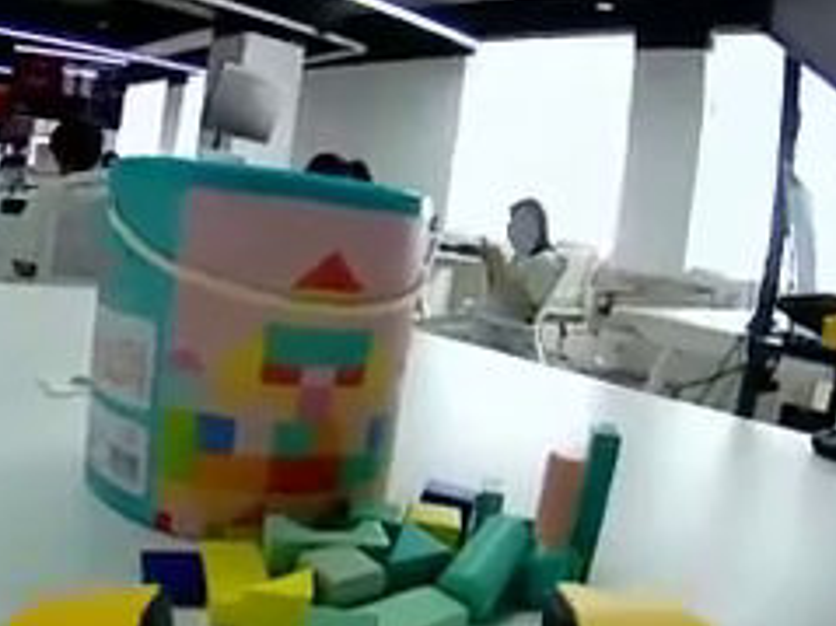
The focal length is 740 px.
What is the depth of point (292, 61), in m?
6.427
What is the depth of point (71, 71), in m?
3.478
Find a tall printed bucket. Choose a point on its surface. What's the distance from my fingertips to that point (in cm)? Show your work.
Where the fingertips would meet: pixel (326, 560), depth ≈ 12.4 cm
Tall printed bucket: pixel (257, 299), depth ≈ 36.4 cm
Ahead = object depth - fingertip depth = 36.4 - 12.4 = 24.0 cm
Right of the fingertips ≈ -3.9 cm
Down from the fingertips ≈ -3.9 cm
Total distance = √(ahead² + right² + down²) = √(24.0² + (-3.9)² + (-3.9)²) = 24.6 cm
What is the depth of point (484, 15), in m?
5.769
